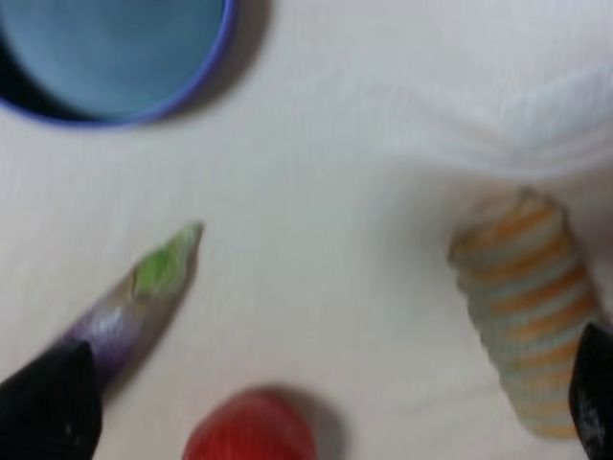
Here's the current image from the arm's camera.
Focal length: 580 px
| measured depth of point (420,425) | 30.9 centimetres |
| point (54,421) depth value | 9.9 centimetres |
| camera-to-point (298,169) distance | 29.3 centimetres |
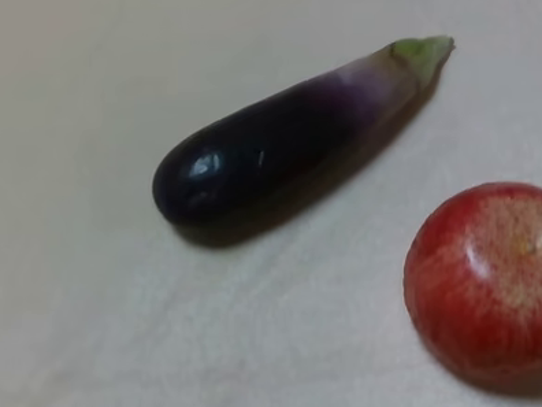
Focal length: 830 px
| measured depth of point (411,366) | 36.6 centimetres |
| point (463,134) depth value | 40.5 centimetres |
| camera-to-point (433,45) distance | 40.6 centimetres |
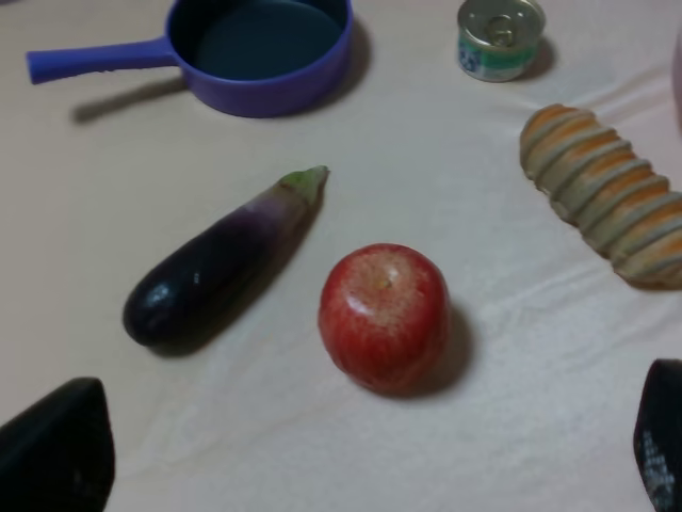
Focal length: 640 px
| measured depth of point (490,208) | 44.2 centimetres |
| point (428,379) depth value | 39.0 centimetres |
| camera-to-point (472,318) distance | 40.6 centimetres |
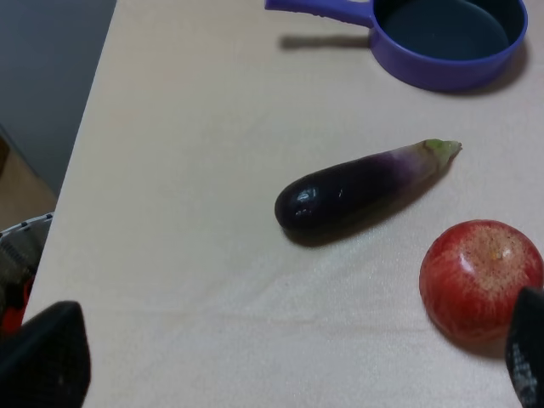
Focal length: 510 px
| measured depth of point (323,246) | 41.2 centimetres |
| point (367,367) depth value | 36.8 centimetres |
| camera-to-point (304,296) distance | 39.4 centimetres |
